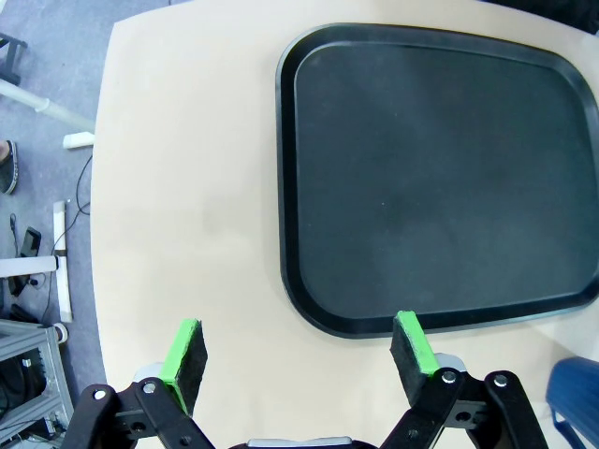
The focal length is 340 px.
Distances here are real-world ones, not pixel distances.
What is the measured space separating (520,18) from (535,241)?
25.1cm

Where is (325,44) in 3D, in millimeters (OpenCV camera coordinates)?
(24, -165, 270)

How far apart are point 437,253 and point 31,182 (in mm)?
1604

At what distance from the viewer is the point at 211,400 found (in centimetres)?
27.2

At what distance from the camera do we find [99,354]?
1.122 m

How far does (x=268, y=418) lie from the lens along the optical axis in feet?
0.885

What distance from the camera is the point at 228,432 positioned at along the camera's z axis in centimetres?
27.1

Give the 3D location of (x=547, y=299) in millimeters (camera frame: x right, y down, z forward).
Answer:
(237, 66, 255)

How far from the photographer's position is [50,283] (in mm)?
1143

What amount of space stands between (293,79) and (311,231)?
0.130m

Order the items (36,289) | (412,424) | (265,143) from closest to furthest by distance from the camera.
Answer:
1. (412,424)
2. (265,143)
3. (36,289)

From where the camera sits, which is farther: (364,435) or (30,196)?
(30,196)

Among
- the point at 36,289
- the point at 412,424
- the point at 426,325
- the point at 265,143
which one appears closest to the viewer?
the point at 412,424

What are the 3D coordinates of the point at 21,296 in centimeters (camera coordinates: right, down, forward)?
(-126.6, 30.6, 115.7)

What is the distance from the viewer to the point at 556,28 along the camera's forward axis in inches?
10.35

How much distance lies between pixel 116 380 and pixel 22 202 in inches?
55.89

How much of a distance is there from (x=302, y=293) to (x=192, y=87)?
8.09 inches

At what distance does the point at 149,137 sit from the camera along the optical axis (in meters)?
0.280

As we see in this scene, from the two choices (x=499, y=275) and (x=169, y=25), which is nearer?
(x=499, y=275)

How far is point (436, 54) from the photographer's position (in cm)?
26.6

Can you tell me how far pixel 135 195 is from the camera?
0.916 feet

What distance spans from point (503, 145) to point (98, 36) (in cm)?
164.6
